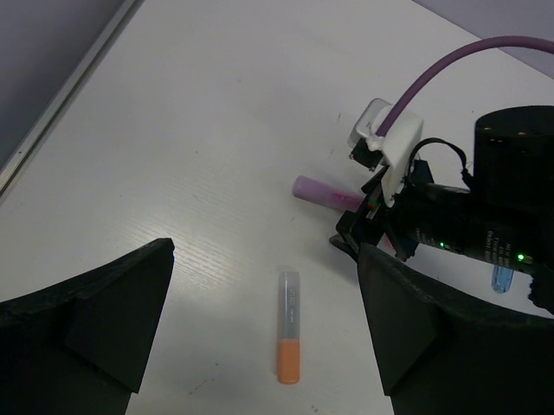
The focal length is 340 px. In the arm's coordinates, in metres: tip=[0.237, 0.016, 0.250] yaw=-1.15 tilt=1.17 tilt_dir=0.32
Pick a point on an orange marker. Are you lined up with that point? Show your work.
Orange marker: at (289, 280)
Going straight down, the gripper lands at: (220, 282)
Error right in the image ~ 0.077 m
Error up in the image ~ 0.004 m
Image right, in the arm's axes = (cos(yaw), sin(yaw)) = (cos(-1.15), sin(-1.15)) = (0.408, -0.913)
Image up, in the arm's axes = (-sin(yaw), cos(yaw)) = (0.913, 0.408)
Move = error right * image right + error up * image up = 0.077 * (0.408, -0.913) + 0.004 * (0.913, 0.408) = (0.035, -0.069) m
Goal = tip + move = (0.237, 0.016) + (0.035, -0.069) = (0.272, -0.053) m
Length of the move = sqrt(0.035**2 + (-0.069)**2) = 0.077 m
Lined up (within 0.02 m)? 0.077 >= 0.02, so no
